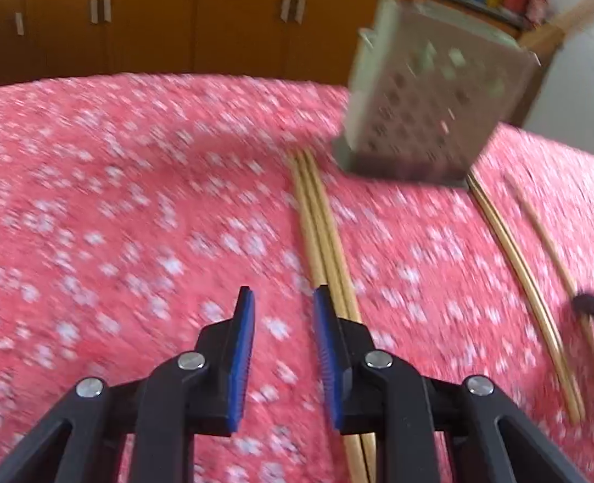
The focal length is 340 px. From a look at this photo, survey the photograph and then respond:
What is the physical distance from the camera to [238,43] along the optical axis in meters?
1.140

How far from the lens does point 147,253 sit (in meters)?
0.183

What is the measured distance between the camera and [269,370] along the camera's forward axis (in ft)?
0.508

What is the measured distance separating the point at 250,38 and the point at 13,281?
1.281 m

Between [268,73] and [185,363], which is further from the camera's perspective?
[268,73]

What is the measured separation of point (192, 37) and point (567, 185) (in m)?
1.282

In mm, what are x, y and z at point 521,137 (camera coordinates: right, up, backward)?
(352, 153, -422)

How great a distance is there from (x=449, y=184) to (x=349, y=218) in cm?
11.6

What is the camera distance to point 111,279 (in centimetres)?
16.7

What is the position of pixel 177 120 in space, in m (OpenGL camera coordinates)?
(-0.106, 0.107, -0.274)

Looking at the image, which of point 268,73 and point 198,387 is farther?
point 268,73

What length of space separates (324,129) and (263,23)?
1.083 m

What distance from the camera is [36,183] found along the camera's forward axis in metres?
0.197

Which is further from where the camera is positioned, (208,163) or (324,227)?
(208,163)

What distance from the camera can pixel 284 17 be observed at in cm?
108.5

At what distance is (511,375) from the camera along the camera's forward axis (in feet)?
0.552

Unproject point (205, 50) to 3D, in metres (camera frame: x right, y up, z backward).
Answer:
(-0.357, 0.745, -1.137)

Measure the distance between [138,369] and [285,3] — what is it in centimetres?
131.2

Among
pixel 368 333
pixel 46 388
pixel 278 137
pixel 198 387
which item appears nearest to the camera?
pixel 198 387

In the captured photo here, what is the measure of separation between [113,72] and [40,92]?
108.4 cm

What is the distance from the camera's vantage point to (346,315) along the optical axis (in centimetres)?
17.7

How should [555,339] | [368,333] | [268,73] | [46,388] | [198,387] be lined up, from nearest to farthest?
1. [198,387]
2. [368,333]
3. [46,388]
4. [555,339]
5. [268,73]

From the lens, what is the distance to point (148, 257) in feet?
0.595
